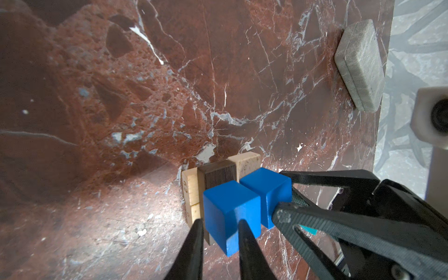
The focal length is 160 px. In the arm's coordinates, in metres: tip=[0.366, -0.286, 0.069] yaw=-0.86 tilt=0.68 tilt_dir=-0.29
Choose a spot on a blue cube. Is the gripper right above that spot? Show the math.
Blue cube: at (231, 201)
Spot straight below the gripper: (218, 226)
Offset right in the picture ~ 0.010 m
Offset up in the picture ~ 0.012 m
Picture right, in the arm's axes = (cos(yaw), sin(yaw)) = (cos(-0.86), sin(-0.86)) = (0.652, -0.758)
Picture up, in the arm's axes = (-sin(yaw), cos(yaw)) = (0.758, 0.652)
Move = offset right * picture right + offset up * picture up = 0.010 * (0.652, -0.758) + 0.012 * (0.758, 0.652) = (0.016, 0.000) m
Goal = tip + move = (0.366, -0.286) + (0.016, 0.000) = (0.382, -0.286) m
Distance to move = sqrt(0.016**2 + 0.000**2) = 0.016 m
Lined up (within 0.02 m)? 0.016 < 0.02, so yes
